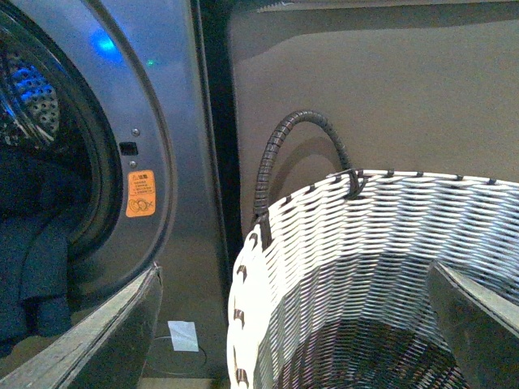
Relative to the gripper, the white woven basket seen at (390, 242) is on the right.
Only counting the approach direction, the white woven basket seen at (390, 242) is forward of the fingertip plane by 250mm.
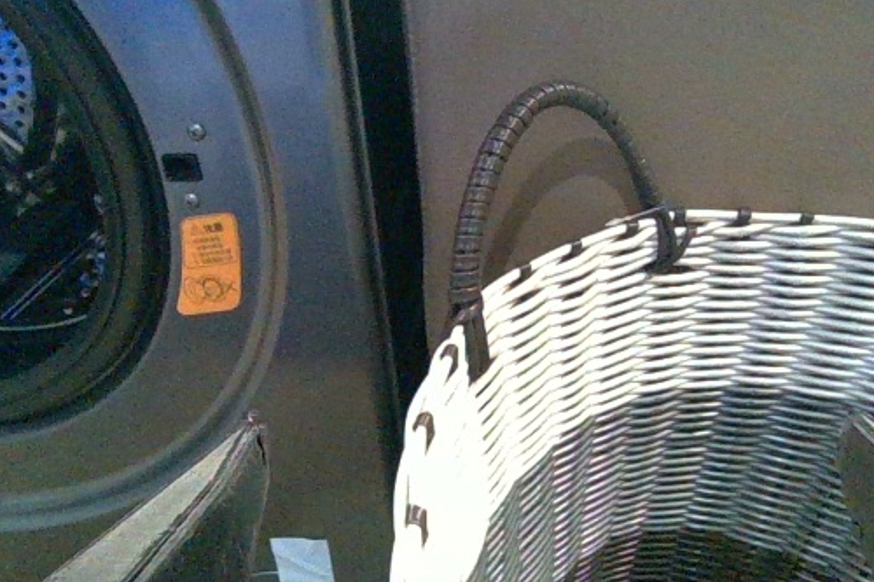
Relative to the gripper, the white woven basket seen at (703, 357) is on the right.
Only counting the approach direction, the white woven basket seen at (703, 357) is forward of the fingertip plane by 255mm.
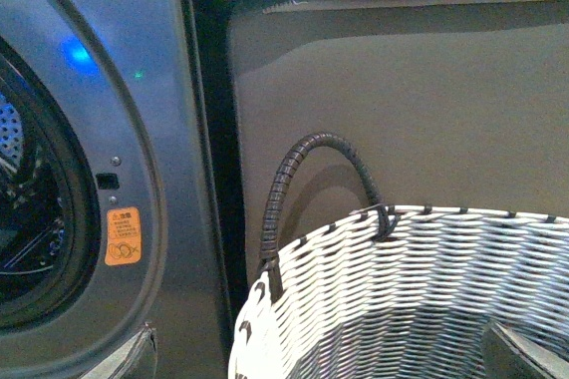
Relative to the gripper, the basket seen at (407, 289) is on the right.
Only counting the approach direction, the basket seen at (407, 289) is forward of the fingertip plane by 255mm.
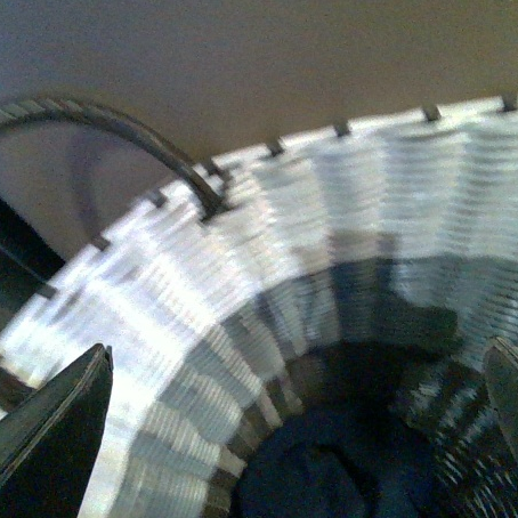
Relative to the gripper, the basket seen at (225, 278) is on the left.
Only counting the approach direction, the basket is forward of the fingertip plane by 169mm.
